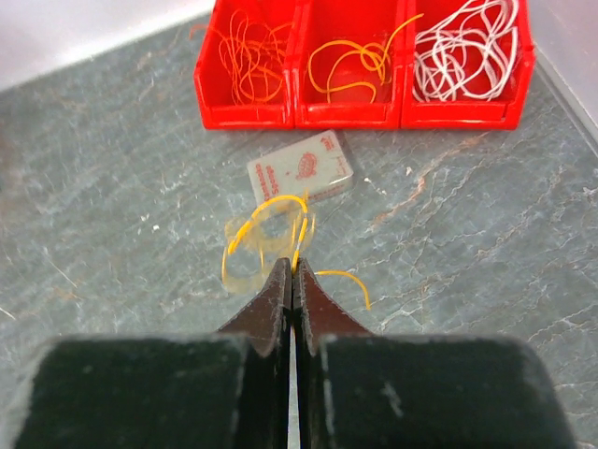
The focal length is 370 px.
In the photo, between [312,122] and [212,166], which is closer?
[312,122]

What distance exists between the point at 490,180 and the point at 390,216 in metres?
0.115

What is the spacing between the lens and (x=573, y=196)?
1.214 feet

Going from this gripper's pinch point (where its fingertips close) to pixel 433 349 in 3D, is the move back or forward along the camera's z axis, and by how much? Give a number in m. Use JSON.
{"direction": "back", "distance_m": 0.116}

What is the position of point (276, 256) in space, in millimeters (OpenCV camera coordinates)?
(-24, 36, 412)

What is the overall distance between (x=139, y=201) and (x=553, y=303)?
480 mm

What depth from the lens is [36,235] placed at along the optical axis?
1.619 ft

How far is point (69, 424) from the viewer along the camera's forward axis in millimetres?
30

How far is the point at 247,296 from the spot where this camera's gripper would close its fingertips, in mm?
265

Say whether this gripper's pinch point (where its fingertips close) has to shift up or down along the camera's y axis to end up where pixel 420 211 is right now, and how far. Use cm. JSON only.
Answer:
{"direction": "up", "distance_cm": 3.3}

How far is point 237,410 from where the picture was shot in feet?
0.108

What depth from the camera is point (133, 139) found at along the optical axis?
52.0cm

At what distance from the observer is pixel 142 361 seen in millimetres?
33

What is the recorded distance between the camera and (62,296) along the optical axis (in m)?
0.450

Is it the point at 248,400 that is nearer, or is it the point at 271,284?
the point at 248,400

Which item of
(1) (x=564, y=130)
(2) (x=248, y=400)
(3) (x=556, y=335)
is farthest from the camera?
(1) (x=564, y=130)

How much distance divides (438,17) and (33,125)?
61.9 cm

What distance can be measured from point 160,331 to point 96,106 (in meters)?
0.375

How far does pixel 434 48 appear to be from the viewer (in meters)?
0.441

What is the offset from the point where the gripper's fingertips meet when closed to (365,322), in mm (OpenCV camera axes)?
(71, 79, 218)

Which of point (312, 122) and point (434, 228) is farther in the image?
point (312, 122)

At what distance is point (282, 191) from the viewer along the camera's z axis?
0.409m

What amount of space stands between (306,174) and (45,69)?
0.534 meters

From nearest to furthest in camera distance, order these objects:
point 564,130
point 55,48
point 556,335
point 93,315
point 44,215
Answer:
point 556,335 → point 564,130 → point 93,315 → point 44,215 → point 55,48

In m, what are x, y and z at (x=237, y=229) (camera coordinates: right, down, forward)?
(-0.071, 0.005, 0.434)

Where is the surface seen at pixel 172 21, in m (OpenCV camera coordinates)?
(-0.207, -0.336, 0.599)

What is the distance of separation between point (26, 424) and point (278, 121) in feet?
1.412
